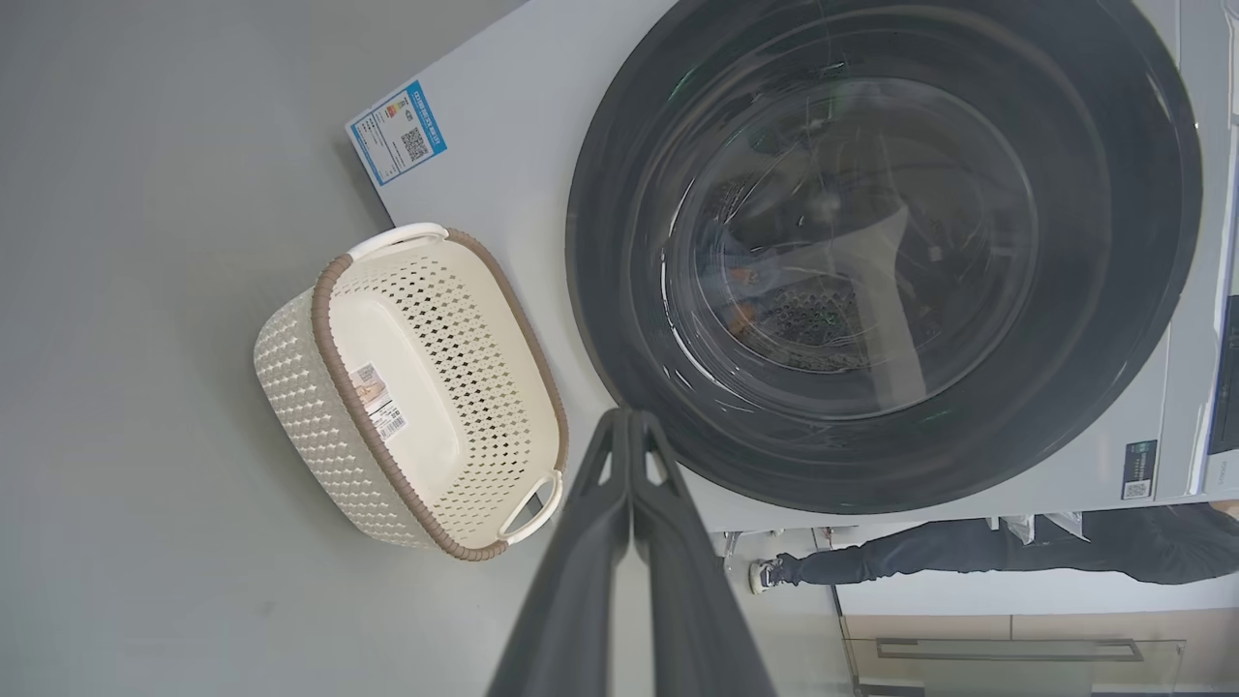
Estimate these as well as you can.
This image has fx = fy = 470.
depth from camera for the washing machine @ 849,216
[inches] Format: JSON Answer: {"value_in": 14.8}
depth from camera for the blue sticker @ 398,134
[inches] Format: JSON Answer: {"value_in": 17.1}
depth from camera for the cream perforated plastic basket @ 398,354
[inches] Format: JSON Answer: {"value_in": 19.3}
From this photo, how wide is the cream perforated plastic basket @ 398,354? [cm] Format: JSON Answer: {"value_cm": 22.8}
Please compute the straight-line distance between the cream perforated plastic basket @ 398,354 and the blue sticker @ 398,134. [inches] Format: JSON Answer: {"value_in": 8.5}
